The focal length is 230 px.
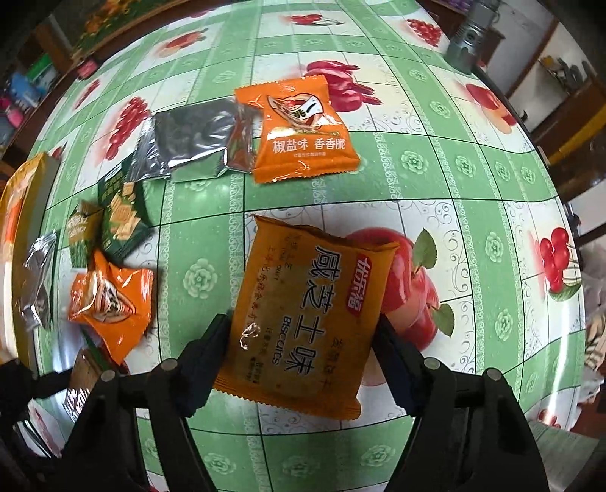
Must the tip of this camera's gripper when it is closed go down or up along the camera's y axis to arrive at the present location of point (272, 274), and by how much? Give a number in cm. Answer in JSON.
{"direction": "up", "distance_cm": 2.8}

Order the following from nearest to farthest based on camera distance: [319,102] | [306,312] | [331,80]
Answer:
[306,312] → [319,102] → [331,80]

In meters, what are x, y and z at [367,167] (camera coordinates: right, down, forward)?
(0.044, -0.058, 0.141)

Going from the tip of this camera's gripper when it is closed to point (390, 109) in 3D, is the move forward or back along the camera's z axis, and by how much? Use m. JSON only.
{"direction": "forward", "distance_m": 0.026}

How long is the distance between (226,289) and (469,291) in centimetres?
15.1

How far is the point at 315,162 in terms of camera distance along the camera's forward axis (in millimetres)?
129

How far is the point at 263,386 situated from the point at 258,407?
0.027 metres

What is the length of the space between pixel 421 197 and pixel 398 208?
0.021 m

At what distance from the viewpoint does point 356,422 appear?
10.6 centimetres

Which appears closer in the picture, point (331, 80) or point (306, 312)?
point (306, 312)

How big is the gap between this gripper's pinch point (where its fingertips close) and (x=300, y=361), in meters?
0.033

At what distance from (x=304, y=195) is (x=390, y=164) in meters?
0.065

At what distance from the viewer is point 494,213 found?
13.4cm

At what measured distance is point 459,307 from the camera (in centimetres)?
12.0

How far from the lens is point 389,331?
0.095 m

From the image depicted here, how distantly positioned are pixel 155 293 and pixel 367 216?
0.457 feet

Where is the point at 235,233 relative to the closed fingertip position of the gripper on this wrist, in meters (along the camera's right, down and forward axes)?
(-0.039, -0.050, 0.003)

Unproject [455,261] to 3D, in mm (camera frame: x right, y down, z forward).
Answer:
(100, 4, 126)

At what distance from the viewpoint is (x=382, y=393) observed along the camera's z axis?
11.0 centimetres

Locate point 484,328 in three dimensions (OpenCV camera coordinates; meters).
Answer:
(0.124, 0.049, 0.115)

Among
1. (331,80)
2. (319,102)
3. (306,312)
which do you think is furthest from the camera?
(331,80)

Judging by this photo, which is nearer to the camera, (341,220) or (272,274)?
(272,274)

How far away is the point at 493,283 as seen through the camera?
122mm

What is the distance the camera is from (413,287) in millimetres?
124

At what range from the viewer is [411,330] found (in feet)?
0.388

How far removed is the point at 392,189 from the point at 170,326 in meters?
0.163
